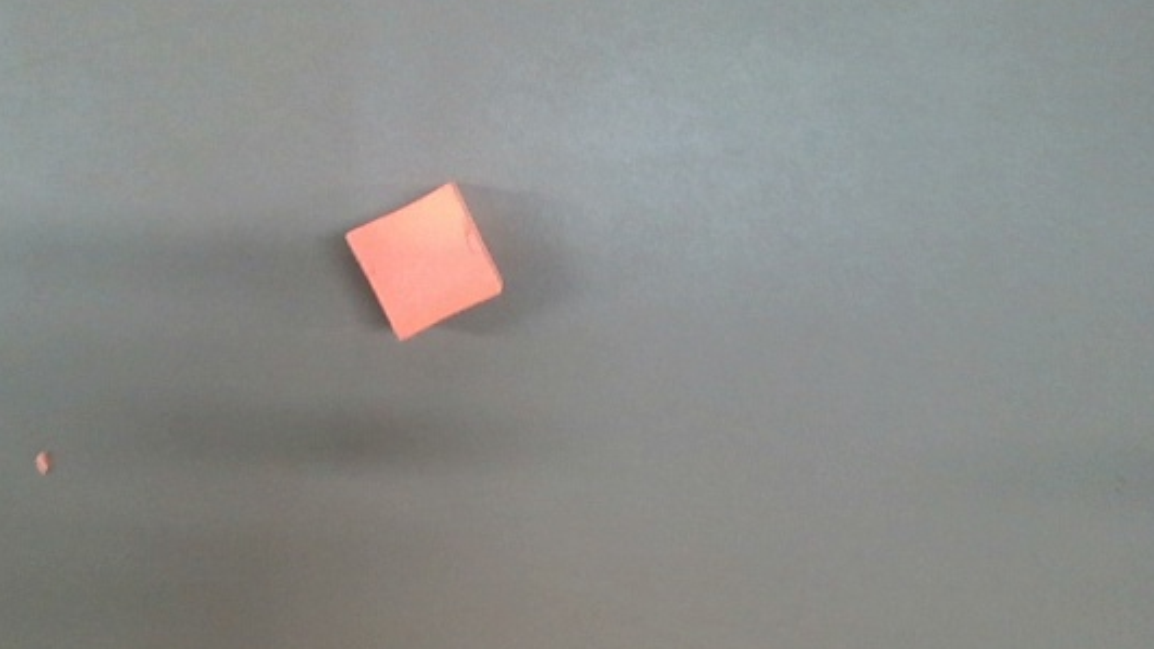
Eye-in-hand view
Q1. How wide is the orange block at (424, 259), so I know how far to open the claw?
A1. About 0.07 metres

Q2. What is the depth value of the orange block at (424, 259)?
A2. About 0.44 metres

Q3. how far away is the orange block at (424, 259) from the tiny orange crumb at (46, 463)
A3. About 0.29 metres

